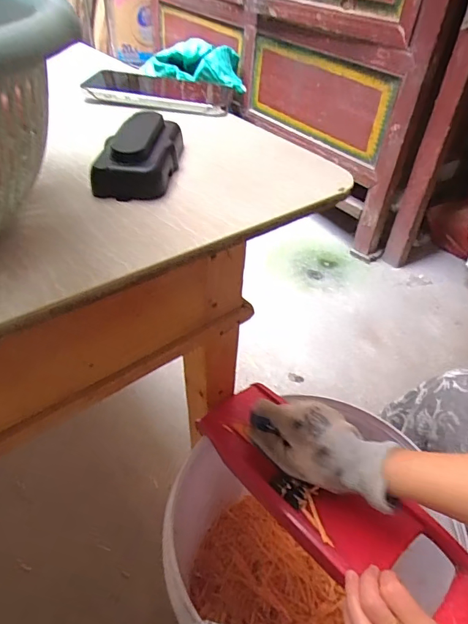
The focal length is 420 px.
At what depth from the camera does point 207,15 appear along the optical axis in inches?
57.87

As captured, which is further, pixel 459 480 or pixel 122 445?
pixel 122 445

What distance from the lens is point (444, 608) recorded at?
36.4 cm

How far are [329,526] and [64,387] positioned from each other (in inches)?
10.78

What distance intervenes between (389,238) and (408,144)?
0.930 ft

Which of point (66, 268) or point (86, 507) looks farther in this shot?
point (86, 507)

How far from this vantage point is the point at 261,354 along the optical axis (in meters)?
1.035

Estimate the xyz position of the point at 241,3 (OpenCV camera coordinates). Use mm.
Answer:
(22, -967, 1323)

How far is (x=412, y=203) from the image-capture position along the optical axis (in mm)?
1230

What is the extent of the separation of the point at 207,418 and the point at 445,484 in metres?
0.253

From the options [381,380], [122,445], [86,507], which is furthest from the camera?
[381,380]

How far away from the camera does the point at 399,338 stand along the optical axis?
1.124 metres

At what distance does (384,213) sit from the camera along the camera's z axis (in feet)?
4.136

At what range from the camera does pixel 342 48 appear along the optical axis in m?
1.145

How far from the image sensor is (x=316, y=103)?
1.265 m

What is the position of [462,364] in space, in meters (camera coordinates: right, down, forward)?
(0.587, 0.135, 1.083)

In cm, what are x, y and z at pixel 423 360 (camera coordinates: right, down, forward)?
(47.9, 12.3, 106.5)

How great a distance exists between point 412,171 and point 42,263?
1.179m

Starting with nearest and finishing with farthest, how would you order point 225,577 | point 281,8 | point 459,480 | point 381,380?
point 459,480 < point 225,577 < point 381,380 < point 281,8

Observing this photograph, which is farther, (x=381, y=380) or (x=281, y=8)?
(x=281, y=8)

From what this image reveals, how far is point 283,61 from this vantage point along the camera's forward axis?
4.249 feet

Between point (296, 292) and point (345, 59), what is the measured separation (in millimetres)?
646

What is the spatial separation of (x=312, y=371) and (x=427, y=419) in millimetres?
546
